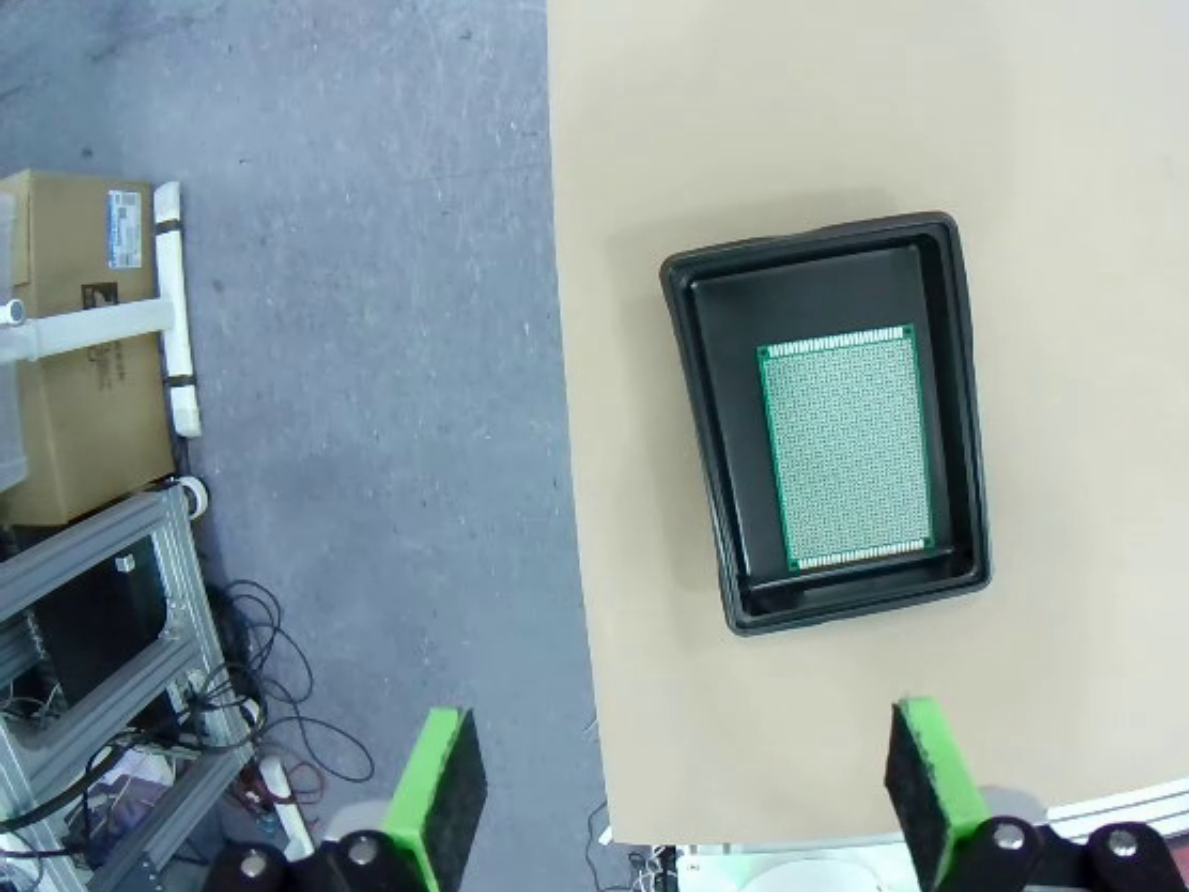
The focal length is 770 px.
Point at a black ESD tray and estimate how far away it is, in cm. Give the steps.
Position in the image: (743, 296)
Edge pixels: (700, 446), (974, 396)
Apparent size = √((974 - 700)² + (446 - 396)²) = 279 px
Real size ≈ 13.3 cm
Distance from the camera = focal length × real size / apparent size = 770 × 13.3 / 279 = 36.7 cm
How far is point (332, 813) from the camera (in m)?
1.572
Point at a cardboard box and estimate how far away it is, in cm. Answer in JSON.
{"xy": [97, 439], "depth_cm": 107.3}
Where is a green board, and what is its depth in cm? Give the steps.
Position in the image: (843, 392)
Edge pixels: (834, 337), (867, 559)
Apparent size = √((867 - 834)² + (559 - 337)²) = 224 px
Real size ≈ 11.9 cm
Distance from the camera = focal length × real size / apparent size = 770 × 11.9 / 224 = 40.9 cm
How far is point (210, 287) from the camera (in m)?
1.237
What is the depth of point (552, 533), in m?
1.353
